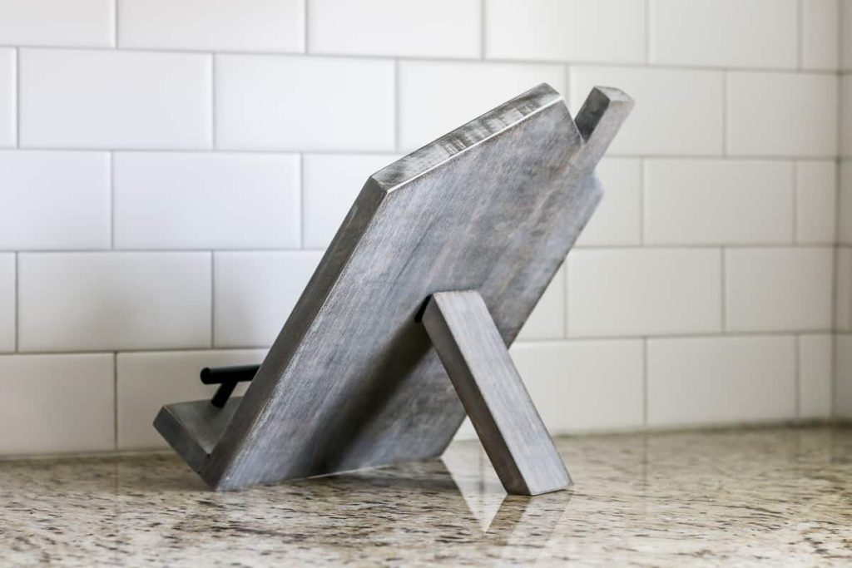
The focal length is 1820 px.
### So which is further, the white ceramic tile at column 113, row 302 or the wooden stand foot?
The white ceramic tile.

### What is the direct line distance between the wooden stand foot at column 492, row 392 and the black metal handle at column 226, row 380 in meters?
0.2 meters.

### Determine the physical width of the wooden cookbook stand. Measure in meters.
0.2 meters.

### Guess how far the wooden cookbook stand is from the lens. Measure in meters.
1.2 meters.

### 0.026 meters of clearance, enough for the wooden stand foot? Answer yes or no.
No.

